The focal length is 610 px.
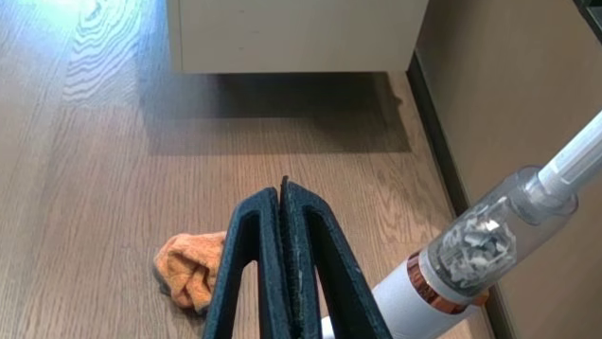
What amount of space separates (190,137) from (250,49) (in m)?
0.185

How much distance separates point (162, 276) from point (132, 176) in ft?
0.722

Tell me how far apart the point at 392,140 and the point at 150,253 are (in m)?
0.464

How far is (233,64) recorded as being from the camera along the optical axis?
961 mm

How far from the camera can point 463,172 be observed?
3.070 ft

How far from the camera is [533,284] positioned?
74.4cm

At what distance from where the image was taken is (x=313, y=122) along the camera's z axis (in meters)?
1.088

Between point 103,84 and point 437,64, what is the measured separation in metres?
0.581

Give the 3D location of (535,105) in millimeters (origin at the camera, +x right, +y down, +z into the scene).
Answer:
(265, -72, 745)

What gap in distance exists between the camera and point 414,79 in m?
1.160

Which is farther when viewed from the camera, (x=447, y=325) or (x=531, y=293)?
(x=531, y=293)

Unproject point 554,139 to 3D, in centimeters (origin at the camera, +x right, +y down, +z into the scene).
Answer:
(27.3, -3.1, 70.7)

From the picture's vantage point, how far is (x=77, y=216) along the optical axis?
2.894 ft

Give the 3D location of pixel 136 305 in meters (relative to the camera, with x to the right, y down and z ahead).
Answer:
(-0.224, 0.182, 0.793)

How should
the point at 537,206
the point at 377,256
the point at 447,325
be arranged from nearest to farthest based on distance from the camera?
the point at 537,206
the point at 447,325
the point at 377,256

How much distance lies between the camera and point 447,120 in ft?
3.279

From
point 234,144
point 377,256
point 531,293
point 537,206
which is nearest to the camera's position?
point 537,206

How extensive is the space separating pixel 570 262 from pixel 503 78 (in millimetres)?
259

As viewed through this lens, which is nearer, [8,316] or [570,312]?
[570,312]

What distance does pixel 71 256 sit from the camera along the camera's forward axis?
0.833m

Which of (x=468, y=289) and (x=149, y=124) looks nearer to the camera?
(x=468, y=289)

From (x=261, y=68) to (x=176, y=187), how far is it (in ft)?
0.751

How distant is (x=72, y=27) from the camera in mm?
1194
